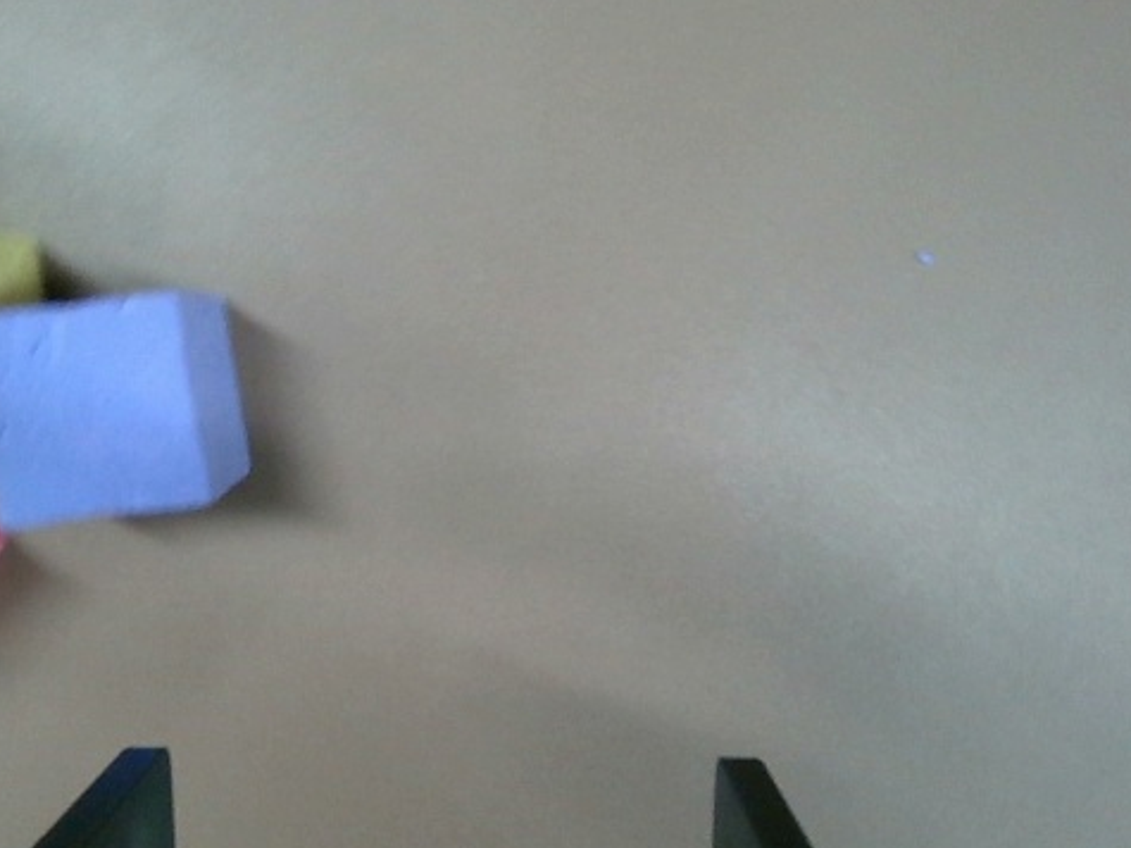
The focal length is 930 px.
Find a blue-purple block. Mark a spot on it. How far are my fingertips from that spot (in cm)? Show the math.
Where the fingertips would meet: pixel (444, 804), depth: about 16.4 cm
Blue-purple block: pixel (105, 396), depth: about 25.4 cm
Ahead = object depth - fingertip depth = 25.4 - 16.4 = 9.0 cm
Right of the fingertips: about -9.9 cm
Down from the fingertips: about -7.9 cm
Total distance = sqrt(ahead^2 + right^2 + down^2) = sqrt(9.0^2 + (-9.9)^2 + (-7.9)^2) = 15.5 cm
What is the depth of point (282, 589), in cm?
32.3
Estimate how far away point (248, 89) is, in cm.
30.1
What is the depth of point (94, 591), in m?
0.319
